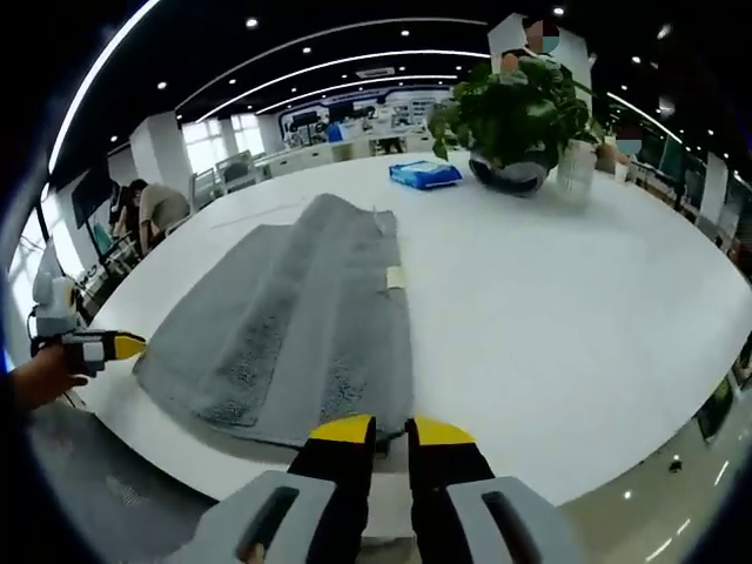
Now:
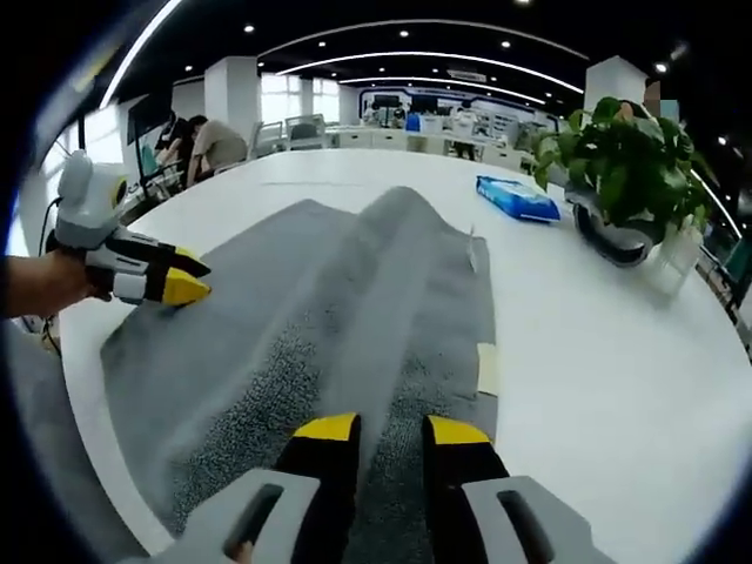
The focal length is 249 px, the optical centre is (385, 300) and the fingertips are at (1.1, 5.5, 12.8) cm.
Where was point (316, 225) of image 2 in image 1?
[257, 252]
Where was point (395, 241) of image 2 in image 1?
[320, 242]
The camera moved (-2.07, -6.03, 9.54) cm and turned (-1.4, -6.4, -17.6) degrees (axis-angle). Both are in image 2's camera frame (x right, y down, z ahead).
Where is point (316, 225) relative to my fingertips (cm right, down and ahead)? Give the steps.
Match in image 1: (257, 252)
Lens distortion: too large to triangulate
Depth ~ 27.8 cm
Right of the camera ~ -8.2 cm
Down from the camera ~ -9.0 cm
From the fingertips = (right, down, depth) - fingertips = (-8.2, -9.0, 27.8) - (1.1, 5.5, 12.8) = (-9.3, -14.5, 15.0) cm
Would closing now pinch that exact spot? no
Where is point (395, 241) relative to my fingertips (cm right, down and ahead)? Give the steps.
Match in image 1: (320, 242)
Lens distortion: too large to triangulate
Depth ~ 23.3 cm
Right of the camera = (x - centre x) * depth / focal length = (395 - 385) * 23.3 / 249 = 0.9 cm
Down from the camera = (y - centre y) * depth / focal length = (241 - 300) * 23.3 / 249 = -5.5 cm
From the fingertips = (right, down, depth) - fingertips = (0.9, -5.5, 23.3) - (1.1, 5.5, 12.8) = (-0.2, -11.0, 10.5) cm
Would closing now pinch that exact spot? no
